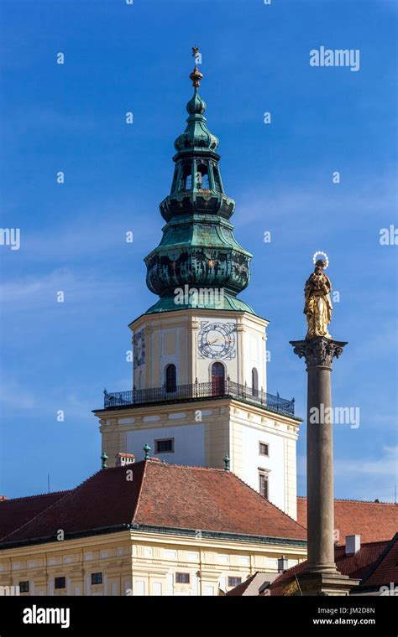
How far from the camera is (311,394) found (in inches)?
1640

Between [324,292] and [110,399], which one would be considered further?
[110,399]

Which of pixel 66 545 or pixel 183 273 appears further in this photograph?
pixel 183 273

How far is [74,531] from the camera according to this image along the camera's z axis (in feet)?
202

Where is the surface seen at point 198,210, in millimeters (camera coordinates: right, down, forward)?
(-20, -5251, 76188)

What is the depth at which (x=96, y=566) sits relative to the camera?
197 feet

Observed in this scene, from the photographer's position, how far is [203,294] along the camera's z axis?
2901 inches

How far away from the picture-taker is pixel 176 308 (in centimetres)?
7294

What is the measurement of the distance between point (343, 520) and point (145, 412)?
468 inches

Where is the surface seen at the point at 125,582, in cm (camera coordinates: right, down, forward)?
(-275, 987, 5850)

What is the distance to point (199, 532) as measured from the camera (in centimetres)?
6109

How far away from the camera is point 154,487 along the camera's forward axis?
6275 cm

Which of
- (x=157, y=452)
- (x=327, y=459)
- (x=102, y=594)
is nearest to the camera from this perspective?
(x=327, y=459)

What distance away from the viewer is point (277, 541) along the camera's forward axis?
63.6 meters

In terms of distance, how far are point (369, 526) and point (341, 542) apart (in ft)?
14.4

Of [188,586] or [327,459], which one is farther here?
[188,586]

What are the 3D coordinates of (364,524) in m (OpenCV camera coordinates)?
(8.12, 10.09, 76.62)

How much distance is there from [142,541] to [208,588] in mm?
3849

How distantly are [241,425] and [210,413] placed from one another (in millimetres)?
1564

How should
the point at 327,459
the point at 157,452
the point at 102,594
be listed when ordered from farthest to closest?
the point at 157,452 → the point at 102,594 → the point at 327,459

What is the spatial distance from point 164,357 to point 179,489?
10469 mm

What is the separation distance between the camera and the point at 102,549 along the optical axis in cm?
6003

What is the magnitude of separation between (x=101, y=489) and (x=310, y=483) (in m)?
24.3
